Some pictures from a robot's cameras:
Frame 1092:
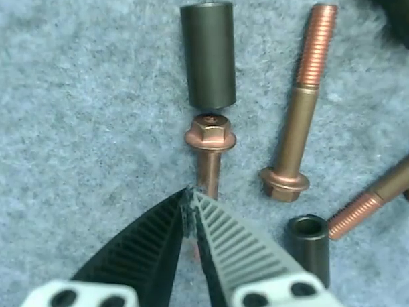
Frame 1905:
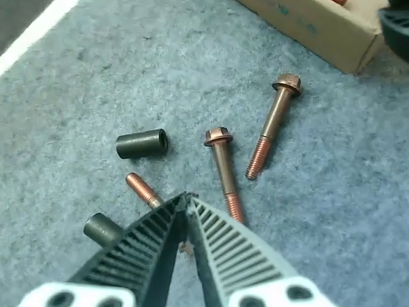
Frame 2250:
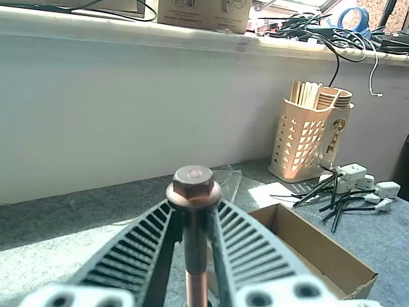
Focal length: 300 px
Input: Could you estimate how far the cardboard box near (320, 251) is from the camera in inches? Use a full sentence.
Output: The cardboard box near (320, 251) sits 15.5 inches from the camera.
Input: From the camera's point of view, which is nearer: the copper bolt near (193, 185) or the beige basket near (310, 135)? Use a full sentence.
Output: Of the beige basket near (310, 135) and the copper bolt near (193, 185), the one nearer the lens is the copper bolt.
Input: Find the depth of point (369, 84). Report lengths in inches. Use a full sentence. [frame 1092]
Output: The z-distance from the camera to point (369, 84) is 4.7 inches.
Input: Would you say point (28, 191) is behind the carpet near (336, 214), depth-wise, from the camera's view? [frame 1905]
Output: yes
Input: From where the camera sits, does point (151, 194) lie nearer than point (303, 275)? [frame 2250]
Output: no
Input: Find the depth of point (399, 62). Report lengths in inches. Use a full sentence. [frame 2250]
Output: From where the picture was taken, point (399, 62) is about 31.5 inches away.
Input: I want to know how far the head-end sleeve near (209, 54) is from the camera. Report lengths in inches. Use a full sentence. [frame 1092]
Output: Seen from the camera, the head-end sleeve near (209, 54) lies at a depth of 4.0 inches.
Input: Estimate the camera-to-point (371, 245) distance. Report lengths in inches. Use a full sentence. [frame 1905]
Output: Seen from the camera, point (371, 245) lies at a depth of 7.1 inches.
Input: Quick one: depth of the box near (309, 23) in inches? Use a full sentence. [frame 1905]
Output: The distance between the lens and the box near (309, 23) is 7.5 inches.
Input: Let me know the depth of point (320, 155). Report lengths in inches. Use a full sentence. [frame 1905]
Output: From the lens, point (320, 155) is about 7.8 inches away.
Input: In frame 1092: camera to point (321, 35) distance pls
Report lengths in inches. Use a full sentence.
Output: The distance from the camera to point (321, 35) is 4.2 inches.
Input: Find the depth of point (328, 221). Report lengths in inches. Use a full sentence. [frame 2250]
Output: Along the camera's viewing axis, point (328, 221) is 20.0 inches out.
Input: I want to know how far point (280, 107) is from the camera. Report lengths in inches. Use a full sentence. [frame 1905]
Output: The camera sees point (280, 107) at a depth of 8.0 inches.
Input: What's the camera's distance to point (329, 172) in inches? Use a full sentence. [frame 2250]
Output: Seen from the camera, point (329, 172) lies at a depth of 24.8 inches.
